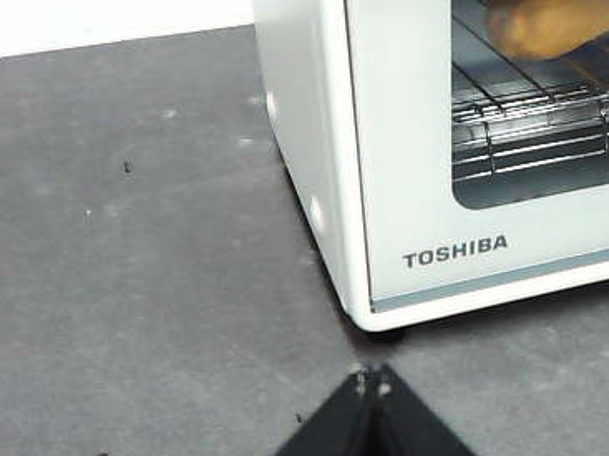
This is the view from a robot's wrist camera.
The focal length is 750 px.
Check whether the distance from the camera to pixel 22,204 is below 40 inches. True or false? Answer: True.
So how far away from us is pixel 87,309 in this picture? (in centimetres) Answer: Somewhere near 36.3 centimetres.
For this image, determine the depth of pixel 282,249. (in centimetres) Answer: Estimated at 38.7 centimetres.
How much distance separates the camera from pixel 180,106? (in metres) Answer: 0.561 metres.
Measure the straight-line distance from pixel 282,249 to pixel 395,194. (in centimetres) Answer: Close to 14.0 centimetres.
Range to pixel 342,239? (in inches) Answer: It's about 10.4 inches away.
